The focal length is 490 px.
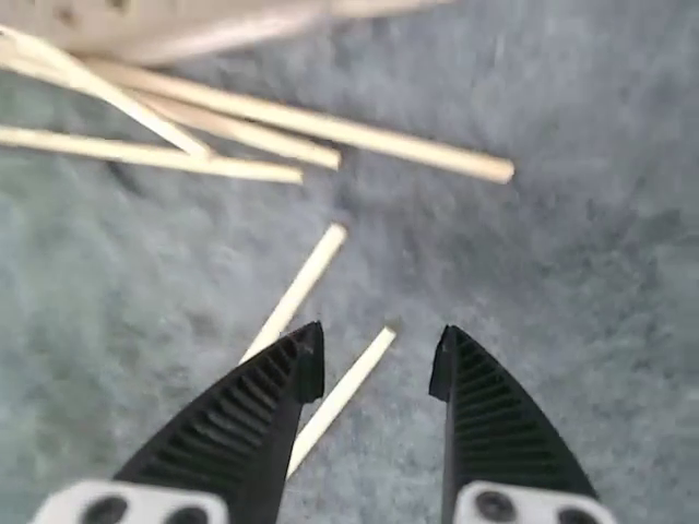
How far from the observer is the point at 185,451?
0.286 feet

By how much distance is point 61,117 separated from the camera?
17.1cm

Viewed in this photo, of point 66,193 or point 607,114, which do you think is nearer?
point 607,114

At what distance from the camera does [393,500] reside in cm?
15.5

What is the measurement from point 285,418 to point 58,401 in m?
0.118

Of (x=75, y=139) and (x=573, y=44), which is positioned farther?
(x=75, y=139)

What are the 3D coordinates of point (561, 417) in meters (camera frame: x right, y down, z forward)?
(0.059, 0.045, 0.144)

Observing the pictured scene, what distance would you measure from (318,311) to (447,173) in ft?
0.191

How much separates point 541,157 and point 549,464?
87mm

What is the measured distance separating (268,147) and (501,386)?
98mm

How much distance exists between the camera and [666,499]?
140 mm

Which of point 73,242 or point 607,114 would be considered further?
point 73,242

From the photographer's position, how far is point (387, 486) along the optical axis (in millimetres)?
155

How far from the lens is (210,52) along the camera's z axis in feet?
0.518

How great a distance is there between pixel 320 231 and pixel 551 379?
81mm

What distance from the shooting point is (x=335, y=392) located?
15.6 cm

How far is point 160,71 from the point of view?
0.162m

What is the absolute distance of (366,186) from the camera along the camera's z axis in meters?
0.151

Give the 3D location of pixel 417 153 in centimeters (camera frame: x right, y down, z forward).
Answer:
(1.7, -3.2, 14.4)

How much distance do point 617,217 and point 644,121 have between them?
27 mm

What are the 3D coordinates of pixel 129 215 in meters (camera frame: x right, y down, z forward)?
(-0.078, -0.016, 0.167)
